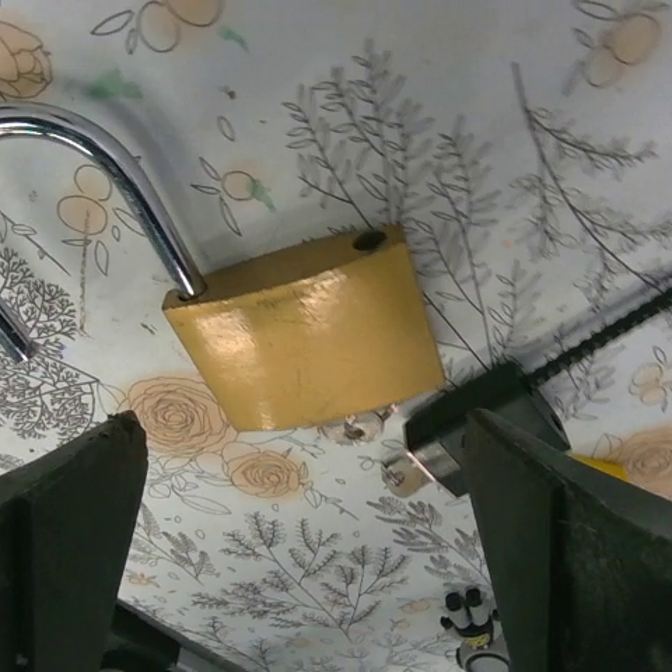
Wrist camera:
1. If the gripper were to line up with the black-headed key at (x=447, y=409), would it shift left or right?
Right.
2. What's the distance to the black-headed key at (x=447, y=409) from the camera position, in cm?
19.1 cm.
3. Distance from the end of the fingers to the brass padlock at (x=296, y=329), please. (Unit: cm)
2.3 cm.
